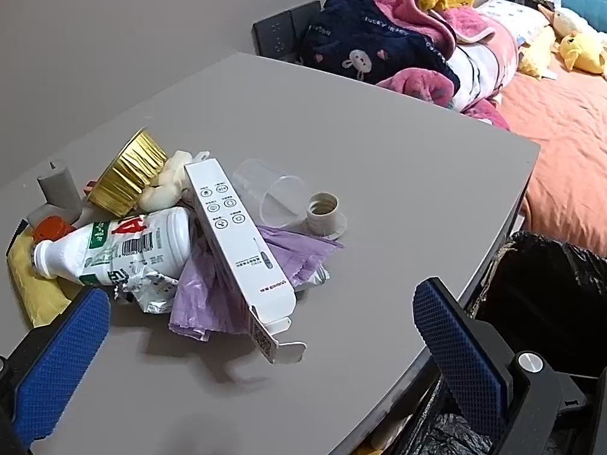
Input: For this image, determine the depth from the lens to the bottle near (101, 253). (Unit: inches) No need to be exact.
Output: The depth is 10 in.
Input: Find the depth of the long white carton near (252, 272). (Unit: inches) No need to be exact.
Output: Maybe 8 in.
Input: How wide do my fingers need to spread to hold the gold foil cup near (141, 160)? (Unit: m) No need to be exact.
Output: It measures about 0.03 m.
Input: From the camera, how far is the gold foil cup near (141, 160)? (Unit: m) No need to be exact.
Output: Roughly 0.28 m.
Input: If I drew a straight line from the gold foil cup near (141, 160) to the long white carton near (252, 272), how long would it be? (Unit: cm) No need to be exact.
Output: They're about 13 cm apart.
